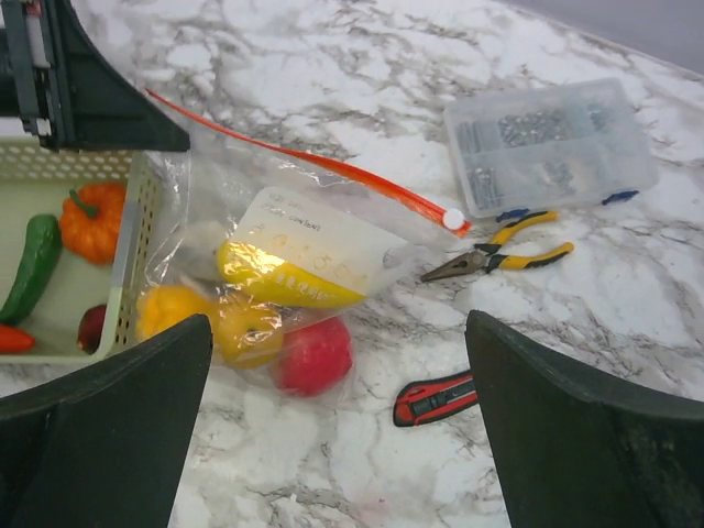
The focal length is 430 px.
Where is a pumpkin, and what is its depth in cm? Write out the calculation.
Pixel: (91, 217)
Edges: (83, 257), (97, 184)
Size in the image = sqrt((97 - 83)^2 + (257 - 184)^2) = 74 px
True size ≈ 7.3 cm
Distance from the camera = focal length * true size / size in the image = 430 * 7.3 / 74 = 42.4 cm
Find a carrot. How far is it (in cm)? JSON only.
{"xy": [15, 341], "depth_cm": 38.1}
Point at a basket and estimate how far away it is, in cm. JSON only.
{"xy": [37, 176], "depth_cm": 44.9}
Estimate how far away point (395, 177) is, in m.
0.485
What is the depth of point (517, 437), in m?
0.102
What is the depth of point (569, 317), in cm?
44.4
